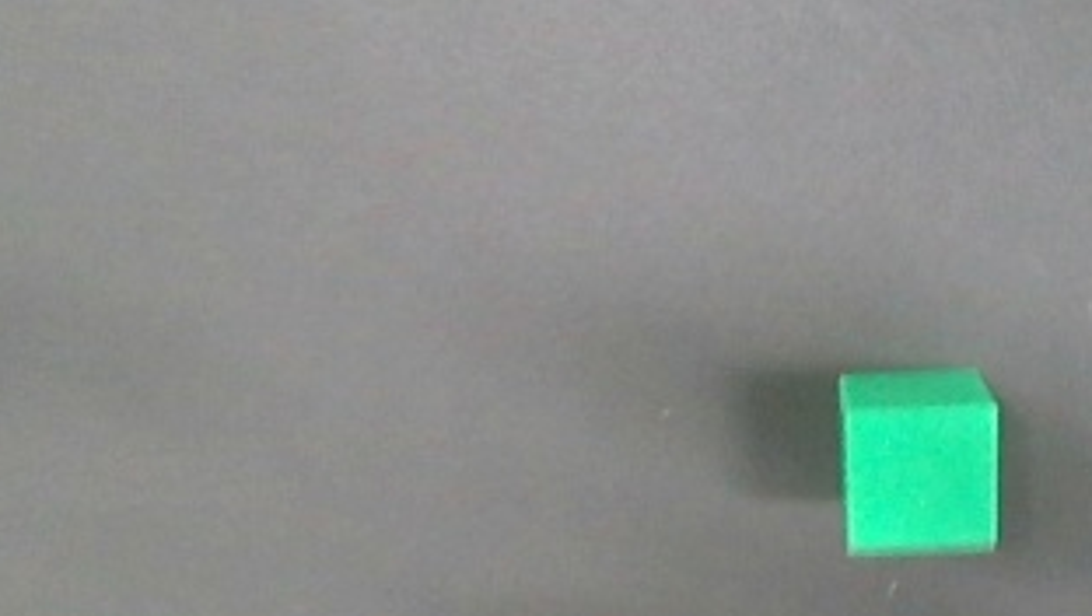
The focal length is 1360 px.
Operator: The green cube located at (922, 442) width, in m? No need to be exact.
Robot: About 0.04 m across.
